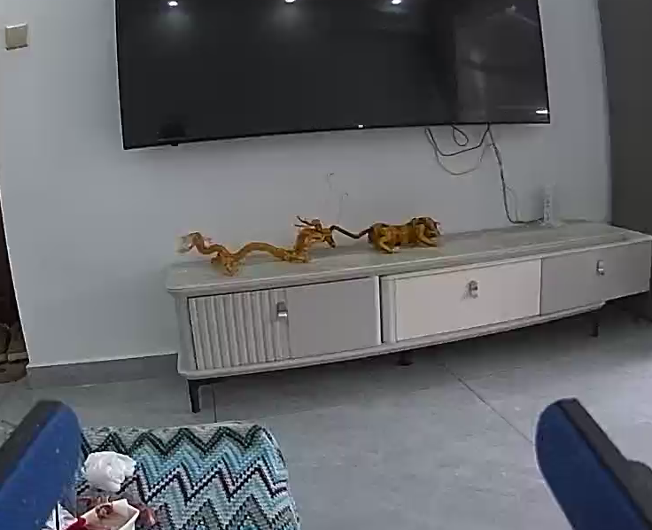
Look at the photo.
Say how far the point at (632, 257) is from the point at (303, 349). Give it in m. 1.32 m
which of the point at (348, 325) and the point at (566, 50) does the camera see from farther away the point at (566, 50)
From this vantage point, how far off is the point at (428, 339) (m)? 1.76 m
Range to the point at (303, 349) (m)? 1.65 m
how far between the point at (443, 321) and the point at (297, 24)
Give it in m. 1.08 m
What's the z-distance of the point at (297, 24) from the camera (m)? 1.65 m
What's the as-the-crow-flies distance from the point at (348, 325) to the point at (566, 50) (m)? 1.44 m
